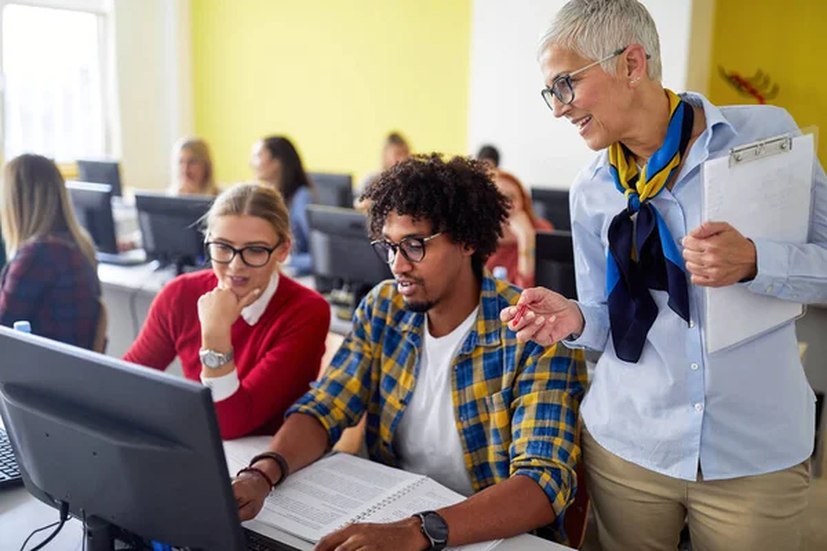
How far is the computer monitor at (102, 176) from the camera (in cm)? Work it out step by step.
Opposite edges: (78, 178), (121, 178)
Physical size ≈ 27.5 cm
Size in the image = 121 − 78 = 43 px
Focal length ≈ 780 px
Distance = focal length × physical size ÷ size in the image = 780 × 27.5 ÷ 43 = 498.8 cm
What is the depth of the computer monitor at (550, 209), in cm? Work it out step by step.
Opposite edges: (555, 188), (555, 230)
Physical size ≈ 20.0 cm
Size in the image = 230 − 188 = 42 px
Distance = focal length × physical size ÷ size in the image = 780 × 20.0 ÷ 42 = 371.4 cm
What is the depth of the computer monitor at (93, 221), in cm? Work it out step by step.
Opposite edges: (90, 182), (98, 251)
Physical size ≈ 31.2 cm
Size in the image = √((98 − 90)² + (251 − 182)²) = 69 px
Distance = focal length × physical size ÷ size in the image = 780 × 31.2 ÷ 69 = 352.7 cm
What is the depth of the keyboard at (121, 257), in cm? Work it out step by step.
Opposite edges: (97, 259), (146, 256)
Physical size ≈ 23.5 cm
Size in the image = √((146 − 97)² + (259 − 256)²) = 49 px
Distance = focal length × physical size ÷ size in the image = 780 × 23.5 ÷ 49 = 374.1 cm
